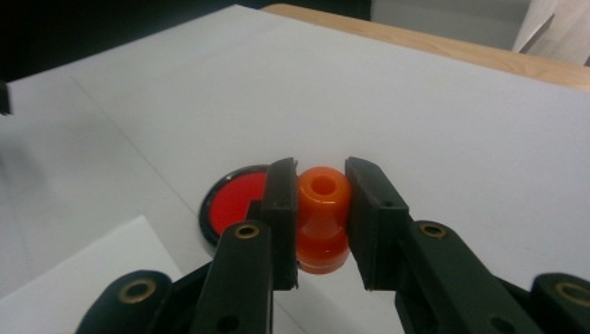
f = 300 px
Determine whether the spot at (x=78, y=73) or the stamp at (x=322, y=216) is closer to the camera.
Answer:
Going with the stamp at (x=322, y=216).
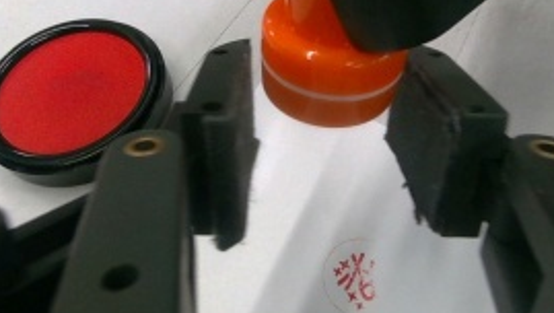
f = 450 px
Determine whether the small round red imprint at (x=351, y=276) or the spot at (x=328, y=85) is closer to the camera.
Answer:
Going with the spot at (x=328, y=85).
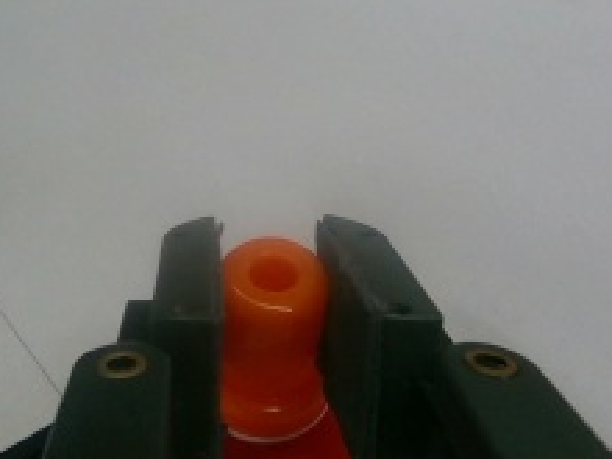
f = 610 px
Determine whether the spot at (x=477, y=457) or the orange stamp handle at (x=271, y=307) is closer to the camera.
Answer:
Going with the spot at (x=477, y=457).
